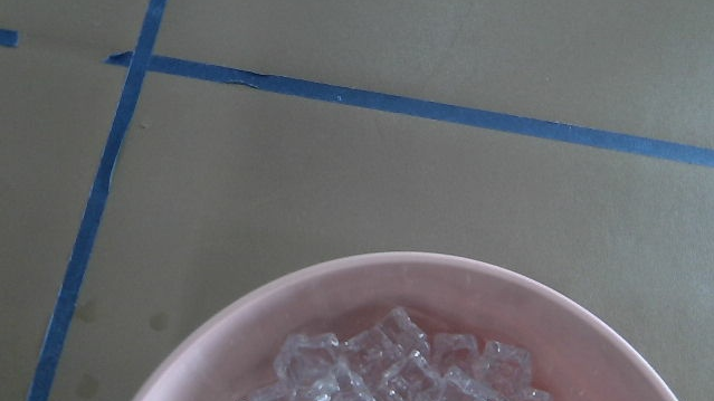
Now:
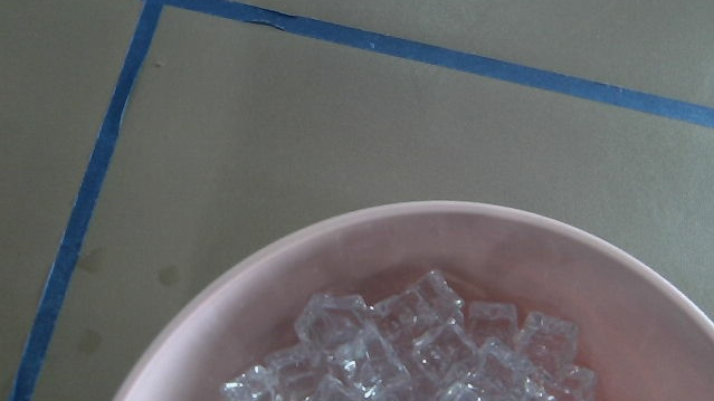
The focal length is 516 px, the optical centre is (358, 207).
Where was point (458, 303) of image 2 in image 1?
[422, 336]
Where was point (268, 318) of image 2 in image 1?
[247, 360]
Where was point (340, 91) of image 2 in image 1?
[311, 141]
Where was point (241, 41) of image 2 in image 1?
[219, 101]
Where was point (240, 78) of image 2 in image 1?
[219, 135]
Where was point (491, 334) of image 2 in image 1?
[453, 363]
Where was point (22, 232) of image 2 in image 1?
[23, 288]
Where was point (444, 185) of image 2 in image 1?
[410, 224]
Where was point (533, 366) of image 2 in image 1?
[493, 392]
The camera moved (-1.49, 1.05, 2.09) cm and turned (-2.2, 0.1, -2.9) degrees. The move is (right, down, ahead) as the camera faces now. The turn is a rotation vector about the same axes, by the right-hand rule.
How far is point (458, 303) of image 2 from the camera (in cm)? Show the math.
Match in image 1: (422, 336)
Lens distortion: small
Without the rotation = (422, 336) rotated by (2.2, -0.1, 2.9) degrees = (414, 318)
Shift in x = 414 - 458 = -44 px
Pixels from centre = 414 - 358 = 56 px
Depth = (focal length * move right - pixels from centre * move ahead) / shift = (516 * (-1.49) - 56 * 2.09) / (-44) = (-768.84 - 117.04) / (-44) = -885.88 / (-44) = 20.1 cm
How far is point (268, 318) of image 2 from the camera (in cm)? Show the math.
Match in image 1: (247, 360)
Lens distortion: small
Without the rotation = (247, 360) rotated by (2.2, -0.1, 2.9) degrees = (240, 333)
Shift in x = 240 - 268 = -28 px
Pixels from centre = 240 - 358 = -118 px
Depth = (focal length * move right - pixels from centre * move ahead) / shift = (516 * (-1.49) - (-118) * 2.09) / (-28) = (-768.84 - (-246.62)) / (-28) = -522.22 / (-28) = 18.7 cm
